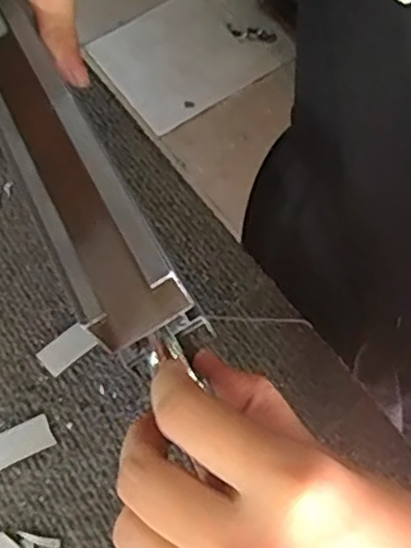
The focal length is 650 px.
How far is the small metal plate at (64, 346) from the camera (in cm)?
34.4
